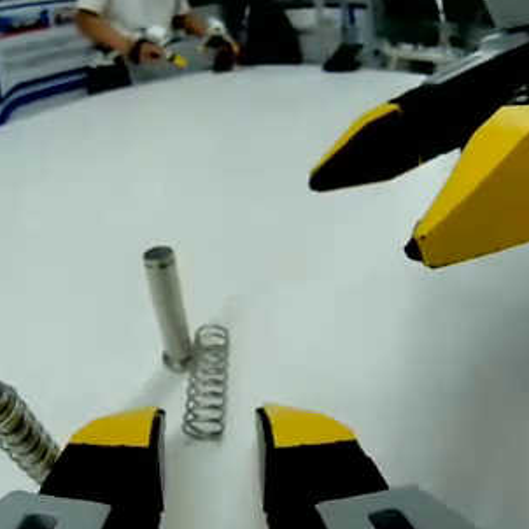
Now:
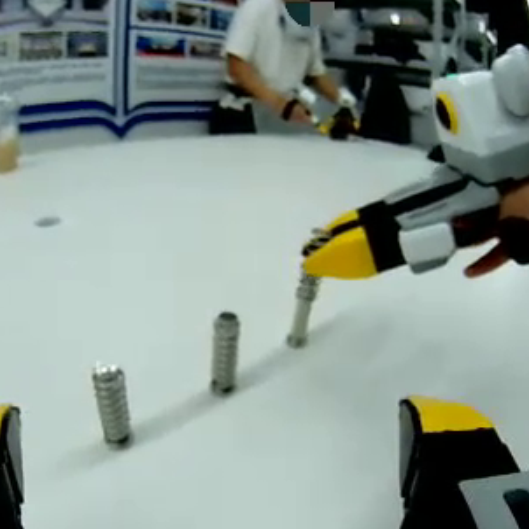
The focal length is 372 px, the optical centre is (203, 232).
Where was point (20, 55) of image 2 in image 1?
out of view
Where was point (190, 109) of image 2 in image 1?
[64, 80]
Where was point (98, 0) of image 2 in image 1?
out of view
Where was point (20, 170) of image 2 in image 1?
out of view
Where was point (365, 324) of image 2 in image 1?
[292, 300]
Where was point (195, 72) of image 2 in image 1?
[62, 41]
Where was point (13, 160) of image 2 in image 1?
out of view
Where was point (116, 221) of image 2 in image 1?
out of view
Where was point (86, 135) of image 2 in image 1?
out of view
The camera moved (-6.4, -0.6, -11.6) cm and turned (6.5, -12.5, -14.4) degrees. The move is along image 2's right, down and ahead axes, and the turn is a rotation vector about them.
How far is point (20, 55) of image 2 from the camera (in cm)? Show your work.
Same point in image 1: out of view, so can't triangulate
Estimated depth ≈ 174.7 cm
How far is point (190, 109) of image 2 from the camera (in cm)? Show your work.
Same point in image 1: (64, 80)
Lens distortion: too large to triangulate
Estimated depth ≈ 256.1 cm
